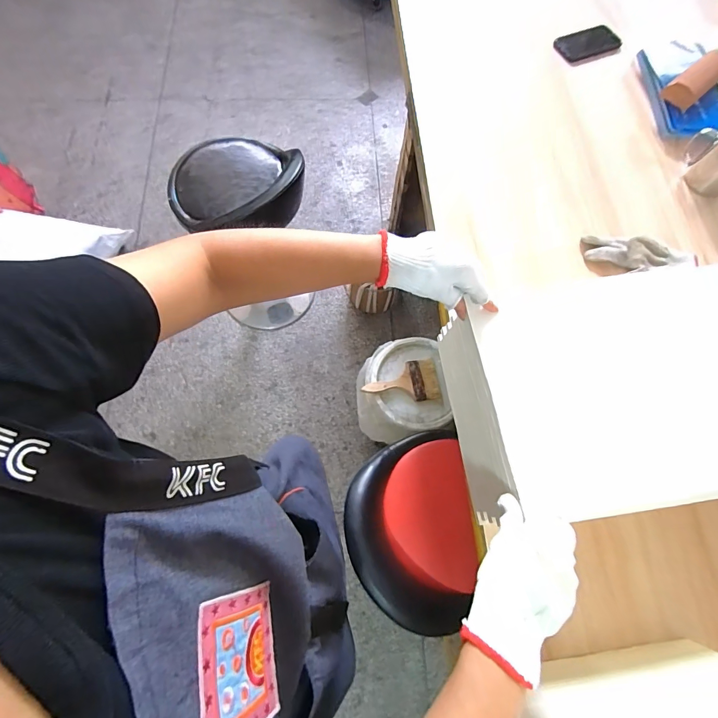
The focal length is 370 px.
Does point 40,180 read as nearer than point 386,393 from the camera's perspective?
No

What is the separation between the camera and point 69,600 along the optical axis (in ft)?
0.577

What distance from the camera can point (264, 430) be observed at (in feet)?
4.439

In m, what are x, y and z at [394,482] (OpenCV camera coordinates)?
(0.075, 0.265, 0.803)

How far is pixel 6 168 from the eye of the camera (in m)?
1.399

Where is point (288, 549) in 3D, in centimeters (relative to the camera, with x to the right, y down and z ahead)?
(-5.6, 15.1, 29.7)

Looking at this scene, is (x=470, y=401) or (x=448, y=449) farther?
(x=448, y=449)

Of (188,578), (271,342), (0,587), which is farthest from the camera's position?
(271,342)

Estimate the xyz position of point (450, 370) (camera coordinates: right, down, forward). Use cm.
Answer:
(14.1, 1.7, 57.4)

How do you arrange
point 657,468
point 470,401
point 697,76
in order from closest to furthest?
point 657,468 → point 470,401 → point 697,76

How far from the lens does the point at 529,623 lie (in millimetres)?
307

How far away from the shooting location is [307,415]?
1.361m

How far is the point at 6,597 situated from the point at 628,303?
0.607m

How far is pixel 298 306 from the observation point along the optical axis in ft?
4.956

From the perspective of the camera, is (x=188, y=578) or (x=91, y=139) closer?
(x=188, y=578)

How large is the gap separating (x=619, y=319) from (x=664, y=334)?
56 millimetres

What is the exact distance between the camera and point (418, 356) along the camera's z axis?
3.243 ft

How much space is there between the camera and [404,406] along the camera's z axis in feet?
3.044

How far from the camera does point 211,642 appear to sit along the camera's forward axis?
0.230m

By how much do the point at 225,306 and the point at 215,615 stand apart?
0.270m

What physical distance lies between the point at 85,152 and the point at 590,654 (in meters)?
2.367

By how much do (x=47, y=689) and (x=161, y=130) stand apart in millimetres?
2095

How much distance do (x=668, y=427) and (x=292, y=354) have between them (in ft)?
3.838
